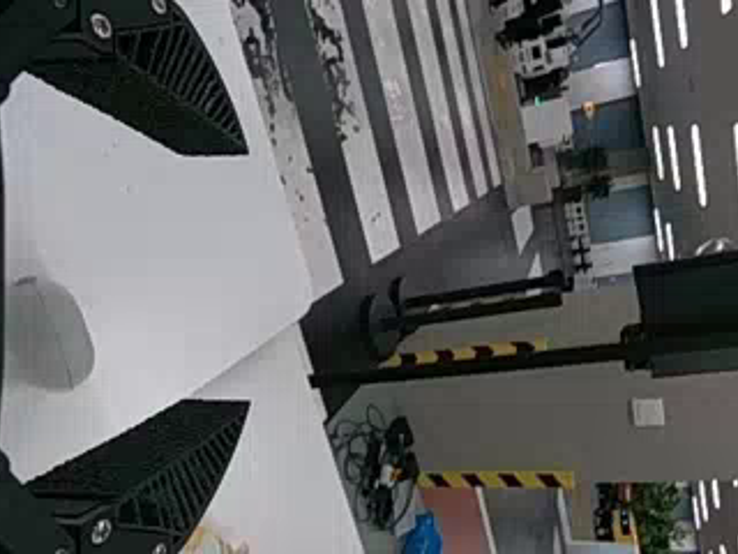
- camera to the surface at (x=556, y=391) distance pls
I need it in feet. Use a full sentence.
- The surface at (x=556, y=391) sits 7.2 feet from the camera.
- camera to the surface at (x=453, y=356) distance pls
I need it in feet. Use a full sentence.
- The surface at (x=453, y=356) sits 7.6 feet from the camera.
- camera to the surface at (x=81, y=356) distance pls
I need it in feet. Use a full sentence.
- The surface at (x=81, y=356) sits 1.0 feet from the camera.
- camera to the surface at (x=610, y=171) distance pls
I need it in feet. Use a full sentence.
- The surface at (x=610, y=171) sits 43.4 feet from the camera.
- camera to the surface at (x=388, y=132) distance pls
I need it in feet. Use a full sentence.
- The surface at (x=388, y=132) sits 9.8 feet from the camera.
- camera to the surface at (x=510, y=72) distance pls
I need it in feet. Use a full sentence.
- The surface at (x=510, y=72) sits 23.8 feet from the camera.
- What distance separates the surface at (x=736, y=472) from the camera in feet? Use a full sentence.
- The surface at (x=736, y=472) sits 6.3 feet from the camera.
